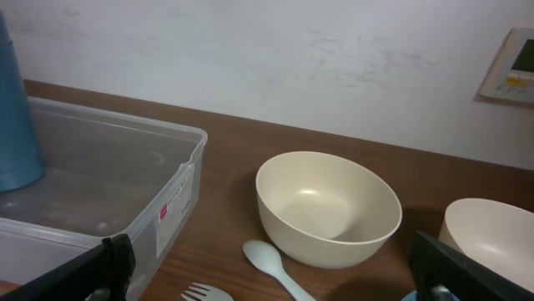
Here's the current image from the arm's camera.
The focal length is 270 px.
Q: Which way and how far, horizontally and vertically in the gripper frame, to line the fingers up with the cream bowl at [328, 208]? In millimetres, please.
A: right: 88, then down: 162
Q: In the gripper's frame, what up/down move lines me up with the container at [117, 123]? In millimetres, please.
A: down: 40
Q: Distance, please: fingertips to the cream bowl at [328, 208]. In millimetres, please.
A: 304
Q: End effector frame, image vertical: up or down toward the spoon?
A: down
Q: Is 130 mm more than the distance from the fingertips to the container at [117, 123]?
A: no
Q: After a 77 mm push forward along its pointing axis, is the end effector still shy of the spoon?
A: yes
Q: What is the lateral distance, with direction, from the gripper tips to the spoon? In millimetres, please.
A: right: 7
